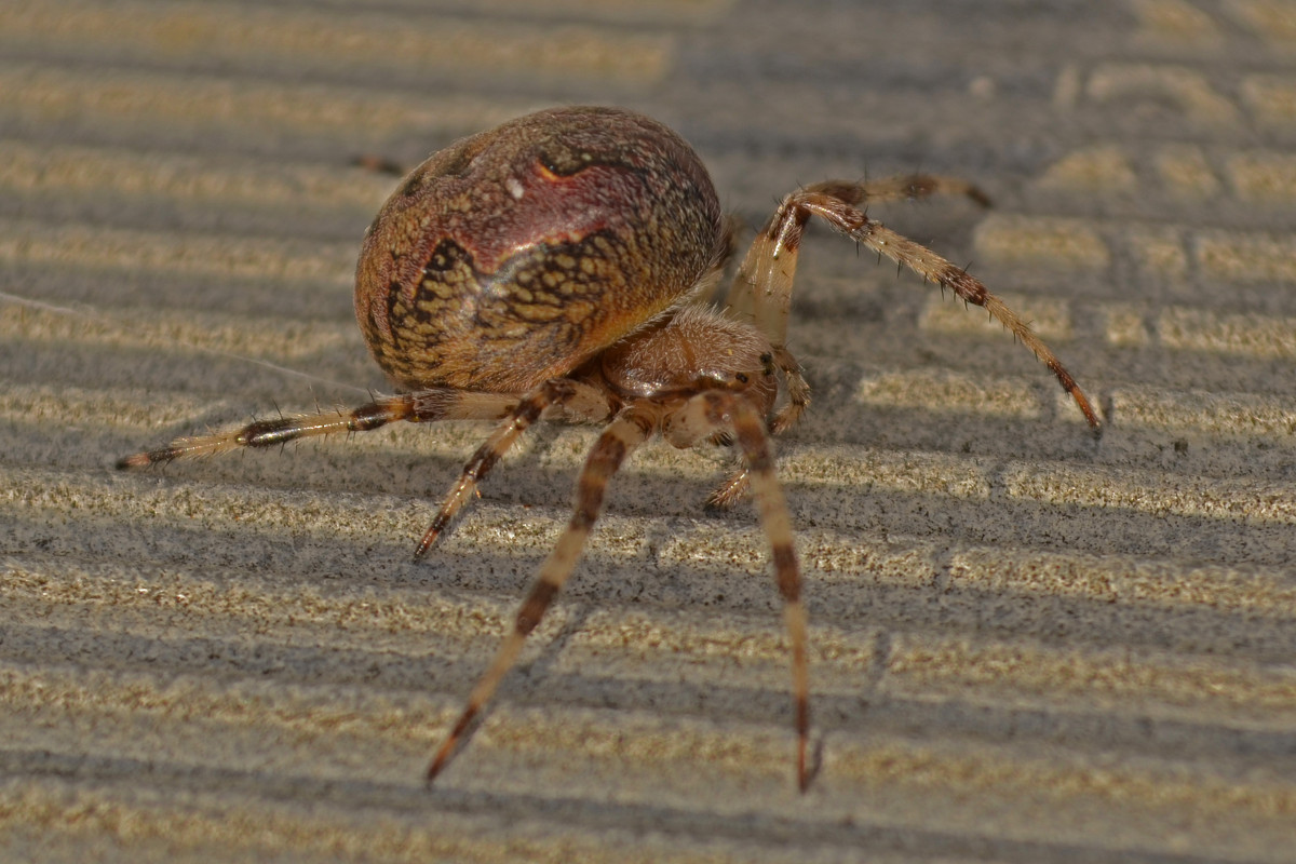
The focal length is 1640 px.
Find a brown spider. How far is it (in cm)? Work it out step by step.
Location: (601, 325)
Endpoints: (118, 466), (1004, 310)
Size in the image = √((1004 − 118)² + (466 − 310)²) = 900 px
Real size ≈ 3.0 cm
Depth = focal length × real size ÷ size in the image = 1640 × 3.0 ÷ 900 = 5.5 cm
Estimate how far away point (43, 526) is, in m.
0.06
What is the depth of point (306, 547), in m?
0.05
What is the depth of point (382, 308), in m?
0.05
